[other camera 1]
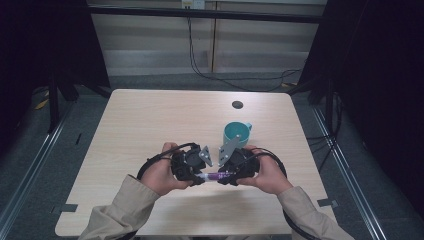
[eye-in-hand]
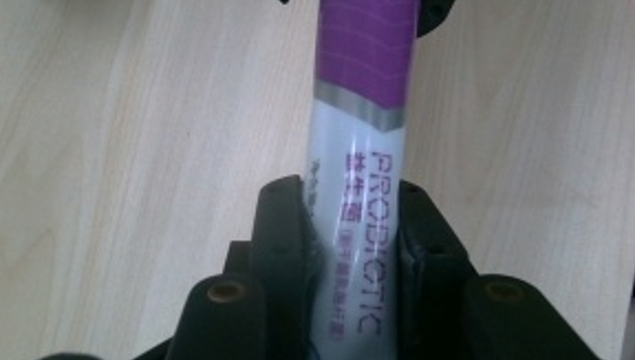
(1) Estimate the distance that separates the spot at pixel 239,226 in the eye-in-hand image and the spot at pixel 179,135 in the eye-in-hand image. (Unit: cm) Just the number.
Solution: 5
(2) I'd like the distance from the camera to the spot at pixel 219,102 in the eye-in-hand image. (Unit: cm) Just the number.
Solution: 20
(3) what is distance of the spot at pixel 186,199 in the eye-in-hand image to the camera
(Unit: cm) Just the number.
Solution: 20
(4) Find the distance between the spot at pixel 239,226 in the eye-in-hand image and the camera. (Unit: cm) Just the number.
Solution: 20
